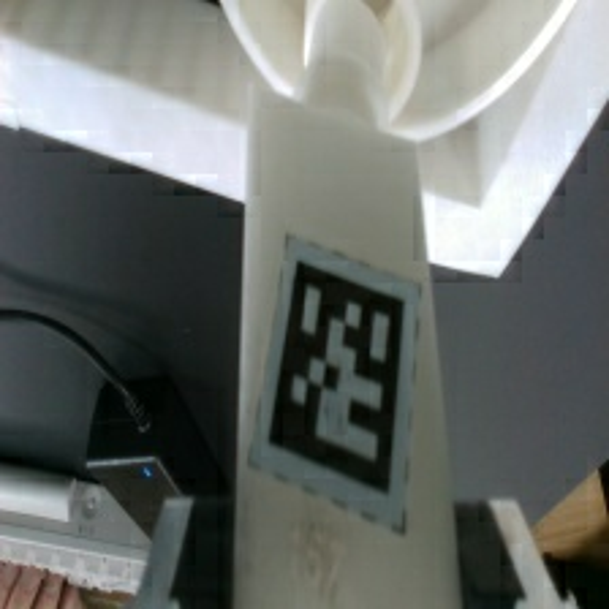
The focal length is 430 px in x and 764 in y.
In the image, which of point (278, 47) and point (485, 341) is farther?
point (485, 341)

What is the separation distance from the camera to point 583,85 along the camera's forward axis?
12.1 centimetres

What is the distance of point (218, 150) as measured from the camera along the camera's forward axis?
0.455ft

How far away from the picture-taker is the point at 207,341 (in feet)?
0.820

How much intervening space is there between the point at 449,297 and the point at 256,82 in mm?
126

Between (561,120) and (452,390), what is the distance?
0.493ft

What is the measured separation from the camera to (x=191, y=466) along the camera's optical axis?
291 mm

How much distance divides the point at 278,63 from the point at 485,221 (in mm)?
78

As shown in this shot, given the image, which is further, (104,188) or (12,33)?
(104,188)

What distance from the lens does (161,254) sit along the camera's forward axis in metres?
0.214

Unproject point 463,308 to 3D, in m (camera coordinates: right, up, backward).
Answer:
(0.081, -0.003, -0.224)

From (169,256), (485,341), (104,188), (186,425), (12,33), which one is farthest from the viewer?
(186,425)

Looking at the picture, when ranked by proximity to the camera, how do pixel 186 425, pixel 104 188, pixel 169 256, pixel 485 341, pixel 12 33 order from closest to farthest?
pixel 12 33 → pixel 104 188 → pixel 169 256 → pixel 485 341 → pixel 186 425

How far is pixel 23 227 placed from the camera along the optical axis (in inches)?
8.23

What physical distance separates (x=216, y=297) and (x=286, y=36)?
0.121m

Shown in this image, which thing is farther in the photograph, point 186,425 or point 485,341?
point 186,425

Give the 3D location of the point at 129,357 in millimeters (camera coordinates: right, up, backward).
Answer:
(-109, -20, -262)

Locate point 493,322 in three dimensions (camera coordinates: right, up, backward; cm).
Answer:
(9.8, -0.7, -22.9)

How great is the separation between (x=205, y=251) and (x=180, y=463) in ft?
0.335

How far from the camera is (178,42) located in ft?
0.454

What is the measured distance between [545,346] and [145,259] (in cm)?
21.4

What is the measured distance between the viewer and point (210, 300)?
0.231 meters

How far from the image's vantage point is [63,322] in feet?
0.813
